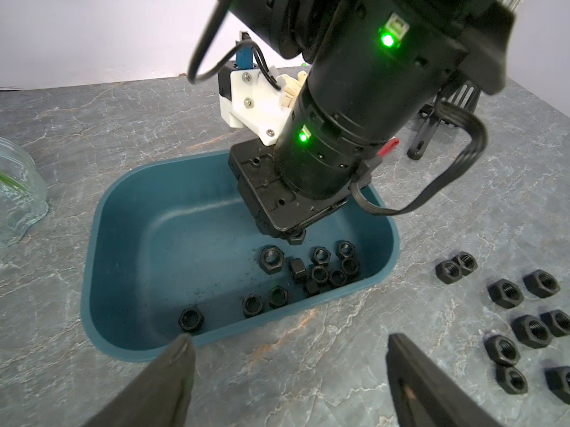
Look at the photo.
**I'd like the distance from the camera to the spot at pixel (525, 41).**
20.2 inches

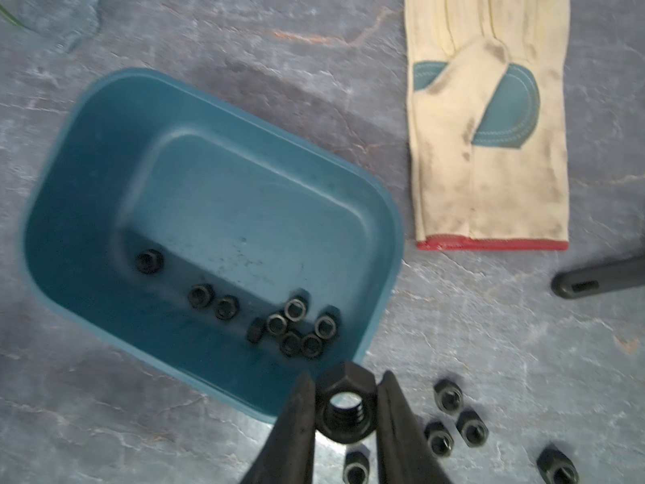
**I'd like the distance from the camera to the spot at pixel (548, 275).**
8.7 inches

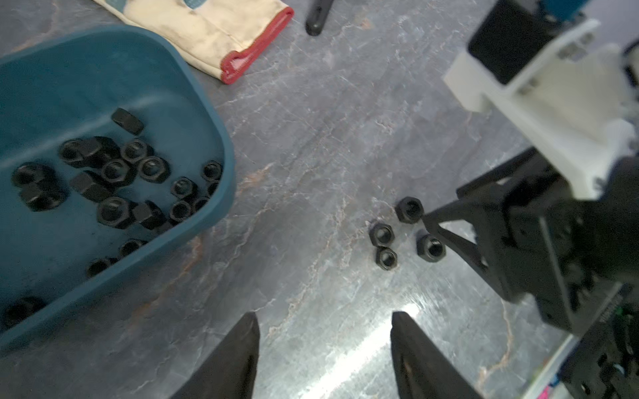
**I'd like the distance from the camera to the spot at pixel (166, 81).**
8.2 inches

